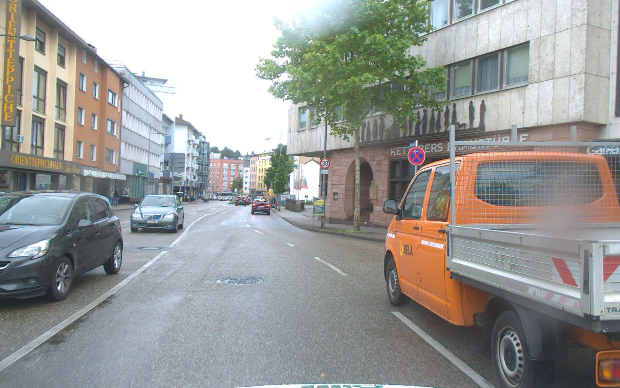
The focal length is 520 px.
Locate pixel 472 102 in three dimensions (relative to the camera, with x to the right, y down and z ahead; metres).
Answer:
(6.78, -3.64, 22.46)

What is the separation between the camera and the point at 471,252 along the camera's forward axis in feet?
14.9

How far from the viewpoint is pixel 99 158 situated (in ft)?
163

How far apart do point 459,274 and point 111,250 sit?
6.66 m

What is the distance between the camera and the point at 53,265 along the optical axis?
22.6ft

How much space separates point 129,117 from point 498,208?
60965 mm

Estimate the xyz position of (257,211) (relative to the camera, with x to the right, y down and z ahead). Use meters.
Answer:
(-5.71, 1.97, 51.46)

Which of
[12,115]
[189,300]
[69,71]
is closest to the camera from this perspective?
[189,300]

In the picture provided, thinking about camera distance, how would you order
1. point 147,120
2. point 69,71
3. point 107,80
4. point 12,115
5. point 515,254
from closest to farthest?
1. point 515,254
2. point 12,115
3. point 69,71
4. point 107,80
5. point 147,120

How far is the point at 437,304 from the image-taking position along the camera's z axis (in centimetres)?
566

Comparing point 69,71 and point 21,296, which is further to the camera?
point 69,71

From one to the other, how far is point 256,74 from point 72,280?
697 inches

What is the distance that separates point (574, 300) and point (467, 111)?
20852 millimetres

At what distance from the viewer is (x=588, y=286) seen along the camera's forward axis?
289cm

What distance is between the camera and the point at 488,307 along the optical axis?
15.3 ft

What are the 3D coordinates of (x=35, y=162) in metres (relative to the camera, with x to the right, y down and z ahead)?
(-18.07, -1.74, 33.66)

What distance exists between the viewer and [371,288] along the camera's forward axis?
333 inches

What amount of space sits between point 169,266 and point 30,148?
93.4 ft

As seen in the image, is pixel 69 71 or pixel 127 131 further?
pixel 127 131

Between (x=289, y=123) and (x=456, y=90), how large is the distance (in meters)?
17.1

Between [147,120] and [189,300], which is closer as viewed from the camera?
[189,300]

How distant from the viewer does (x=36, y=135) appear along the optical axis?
120 feet

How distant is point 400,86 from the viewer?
2295 centimetres
